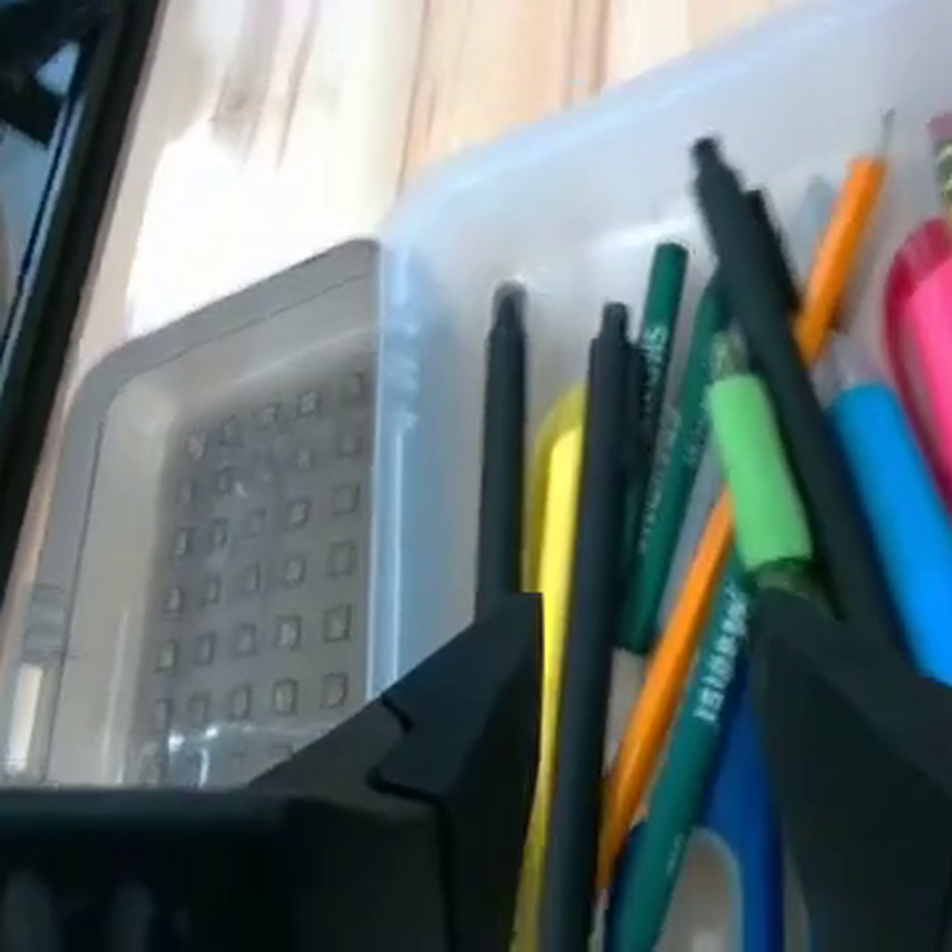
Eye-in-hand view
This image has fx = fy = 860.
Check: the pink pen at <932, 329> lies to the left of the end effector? no
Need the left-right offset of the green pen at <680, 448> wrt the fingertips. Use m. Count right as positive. +0.011
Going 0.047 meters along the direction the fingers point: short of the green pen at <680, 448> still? yes
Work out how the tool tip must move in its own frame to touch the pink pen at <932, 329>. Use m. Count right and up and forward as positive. [+0.052, +0.030, +0.052]
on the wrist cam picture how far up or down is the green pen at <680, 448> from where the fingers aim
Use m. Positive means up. +0.005
